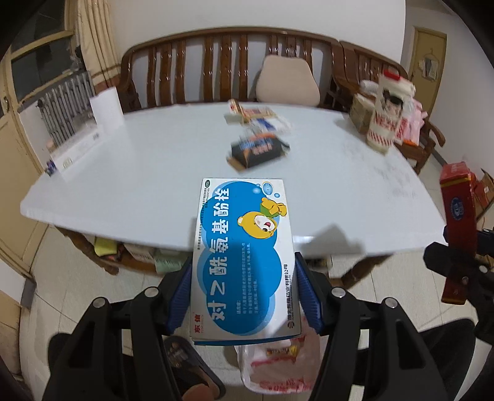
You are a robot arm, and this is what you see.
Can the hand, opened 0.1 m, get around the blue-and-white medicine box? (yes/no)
Yes
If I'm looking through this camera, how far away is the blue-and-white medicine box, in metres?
Approx. 0.104 m
